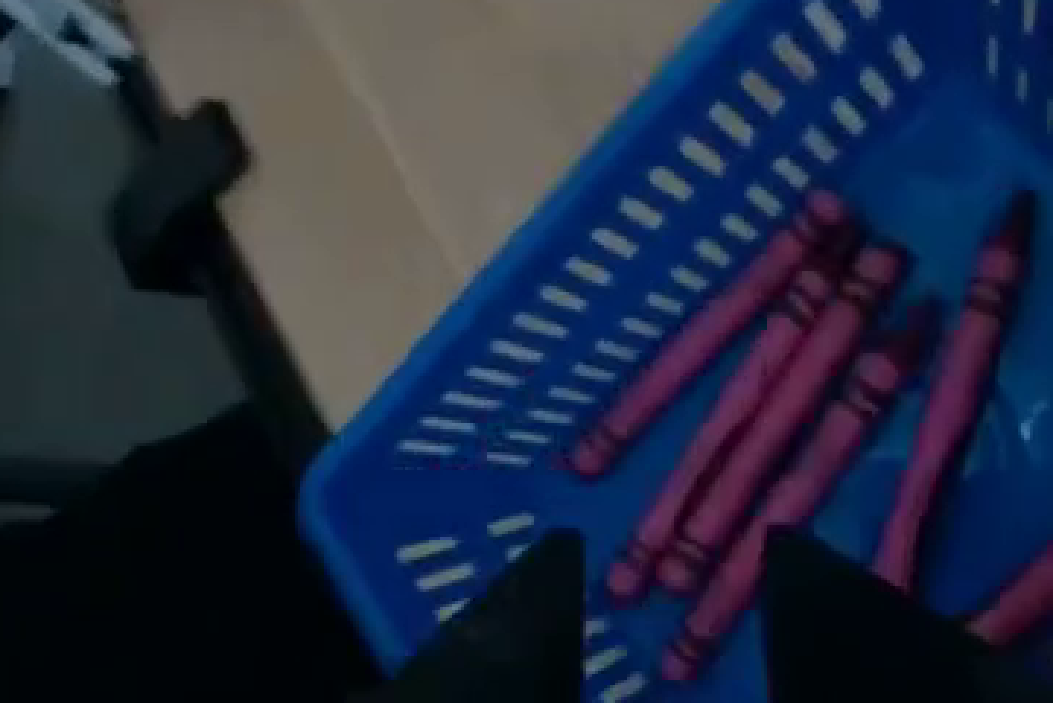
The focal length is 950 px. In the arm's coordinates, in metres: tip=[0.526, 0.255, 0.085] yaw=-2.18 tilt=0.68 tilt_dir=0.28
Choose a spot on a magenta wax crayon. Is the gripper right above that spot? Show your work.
Magenta wax crayon: pixel (882, 261)
Spot straight below the gripper: (878, 508)
Gap right in the image ≈ 0.002 m
Gap up in the image ≈ 0.046 m
Image right, in the arm's axes = (cos(yaw), sin(yaw)) = (cos(-2.18), sin(-2.18)) = (-0.572, -0.820)
Image up, in the arm's axes = (-sin(yaw), cos(yaw)) = (0.820, -0.572)
Move = gap right · image right + gap up · image up = 0.002 · (-0.572, -0.820) + 0.046 · (0.820, -0.572) = (0.037, -0.028) m
Target = tip + move = (0.526, 0.255) + (0.037, -0.028) = (0.563, 0.227) m
Length of the move = √(0.037² + (-0.028)²) = 0.046 m
Lined up (within 0.02 m)? 0.046 ≥ 0.02, so no
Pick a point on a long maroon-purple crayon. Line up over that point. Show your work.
Long maroon-purple crayon: pixel (818, 231)
Spot straight below the gripper: (878, 508)
Gap right in the image ≈ -0.009 m
Gap up in the image ≈ 0.052 m
Image right, in the arm's axes = (cos(yaw), sin(yaw)) = (cos(-2.18), sin(-2.18)) = (-0.572, -0.820)
Image up, in the arm's axes = (-sin(yaw), cos(yaw)) = (0.820, -0.572)
Move = gap right · image right + gap up · image up = -0.009 · (-0.572, -0.820) + 0.052 · (0.820, -0.572) = (0.048, -0.022) m
Target = tip + move = (0.526, 0.255) + (0.048, -0.022) = (0.574, 0.233) m
Length of the move = √(0.048² + (-0.022)²) = 0.053 m
Lined up already (within 0.02 m)? 0.053 ≥ 0.02, so no
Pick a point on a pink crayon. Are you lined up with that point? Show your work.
Pink crayon: pixel (888, 360)
Spot straight below the gripper: (878, 508)
Gap right in the image ≈ 0.001 m
Gap up in the image ≈ 0.028 m
Image right, in the arm's axes = (cos(yaw), sin(yaw)) = (cos(-2.18), sin(-2.18)) = (-0.572, -0.820)
Image up, in the arm's axes = (-sin(yaw), cos(yaw)) = (0.820, -0.572)
Move = gap right · image right + gap up · image up = 0.001 · (-0.572, -0.820) + 0.028 · (0.820, -0.572) = (0.022, -0.017) m
Target = tip + move = (0.526, 0.255) + (0.022, -0.017) = (0.548, 0.238) m
Length of the move = √(0.022² + (-0.017)²) = 0.028 m
Lined up (within 0.02 m)? 0.028 ≥ 0.02, so no
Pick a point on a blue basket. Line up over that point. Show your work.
Blue basket: pixel (946, 62)
Spot straight below the gripper: (878, 508)
Gap right in the image ≈ 0.014 m
Gap up in the image ≈ 0.080 m
Image right, in the arm's axes = (cos(yaw), sin(yaw)) = (cos(-2.18), sin(-2.18)) = (-0.572, -0.820)
Image up, in the arm's axes = (-sin(yaw), cos(yaw)) = (0.820, -0.572)
Move = gap right · image right + gap up · image up = 0.014 · (-0.572, -0.820) + 0.080 · (0.820, -0.572) = (0.058, -0.057) m
Target = tip + move = (0.526, 0.255) + (0.058, -0.057) = (0.584, 0.198) m
Length of the move = √(0.058² + (-0.057)²) = 0.081 m
Lined up already (within 0.02 m)? 0.081 ≥ 0.02, so no
